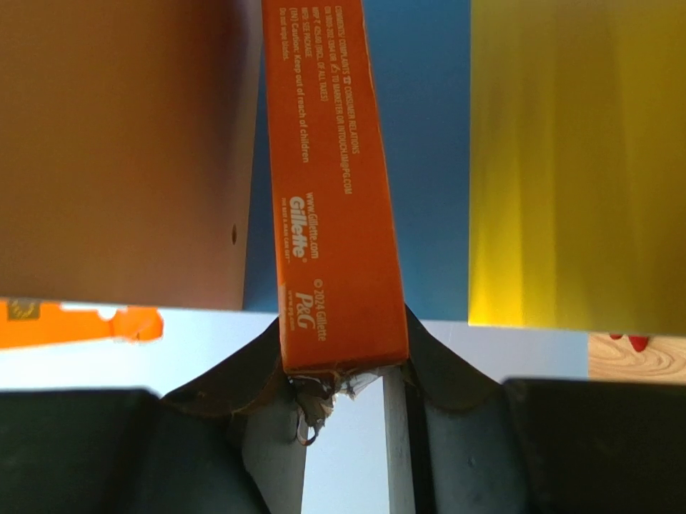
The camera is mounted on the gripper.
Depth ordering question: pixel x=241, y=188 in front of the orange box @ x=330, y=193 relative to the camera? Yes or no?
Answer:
No
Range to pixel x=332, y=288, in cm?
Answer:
9.3 cm
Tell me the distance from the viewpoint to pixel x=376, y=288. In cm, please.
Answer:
9.4 cm
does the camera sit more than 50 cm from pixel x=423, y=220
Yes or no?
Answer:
No
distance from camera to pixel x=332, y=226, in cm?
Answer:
9.6 cm
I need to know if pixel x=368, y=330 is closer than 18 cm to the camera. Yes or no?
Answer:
Yes
